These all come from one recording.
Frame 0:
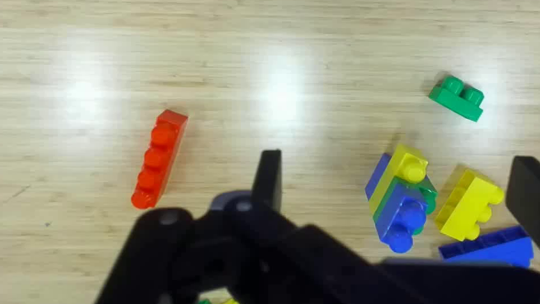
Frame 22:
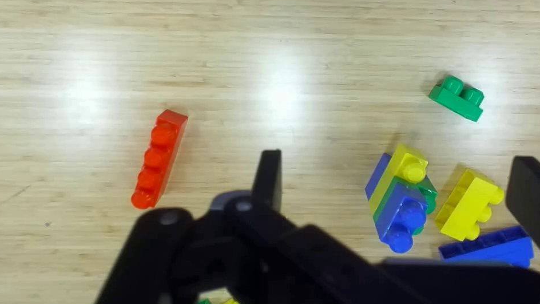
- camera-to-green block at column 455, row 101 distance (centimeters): 53.5
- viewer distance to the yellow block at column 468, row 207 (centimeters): 58.2
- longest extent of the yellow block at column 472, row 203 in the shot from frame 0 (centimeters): 9.6
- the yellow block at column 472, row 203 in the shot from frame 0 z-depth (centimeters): 58.0
